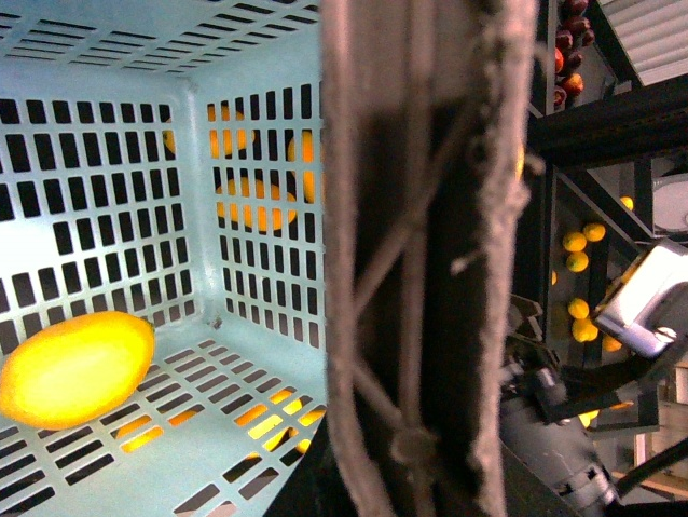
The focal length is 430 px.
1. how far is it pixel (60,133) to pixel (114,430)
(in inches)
approx 7.4 in
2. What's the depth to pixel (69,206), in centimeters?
Its depth is about 27.7 cm.
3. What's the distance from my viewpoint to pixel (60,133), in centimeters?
Estimated at 26.8 cm.
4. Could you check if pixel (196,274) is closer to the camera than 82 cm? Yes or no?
yes
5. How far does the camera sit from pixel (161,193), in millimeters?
Roughly 323 mm from the viewpoint.
